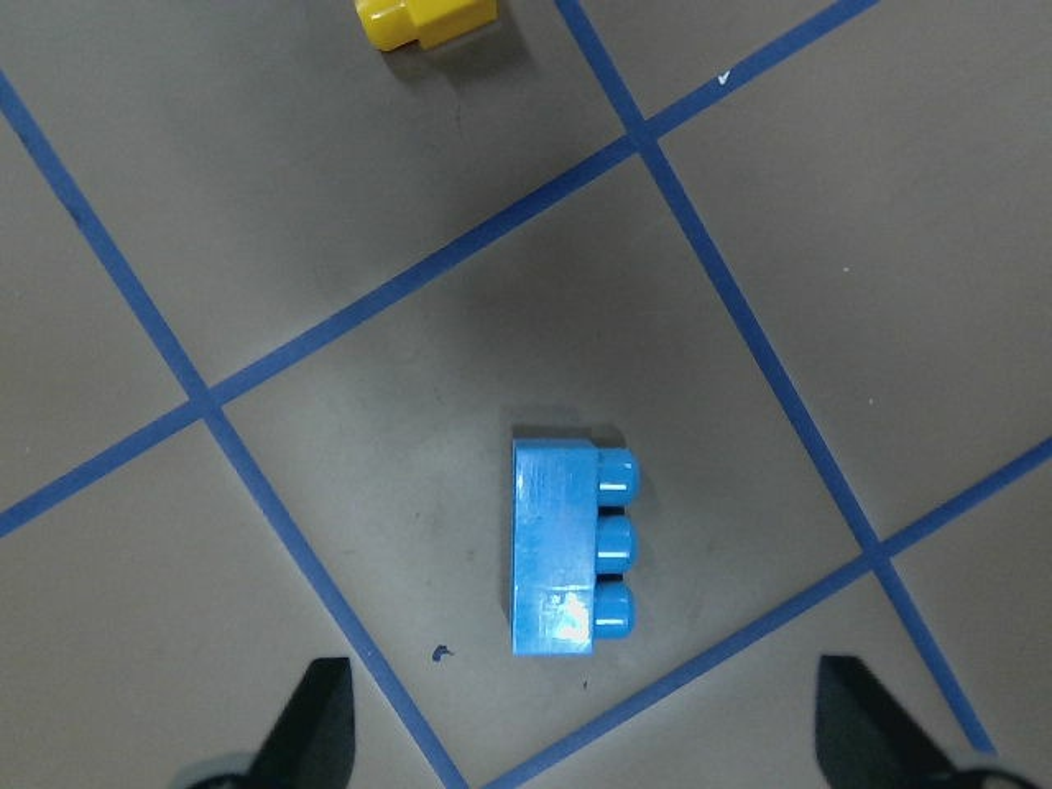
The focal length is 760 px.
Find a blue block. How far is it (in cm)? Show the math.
Pixel: (564, 546)
Endpoints: (572, 652), (576, 439)
Size in the image = √((576 − 572)² + (652 − 439)²) = 213 px
Real size ≈ 9.7 cm
Depth = focal length × real size / size in the image = 760 × 9.7 / 213 = 34.6 cm
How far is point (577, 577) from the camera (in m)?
0.343
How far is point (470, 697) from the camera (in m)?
0.379
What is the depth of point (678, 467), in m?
0.375
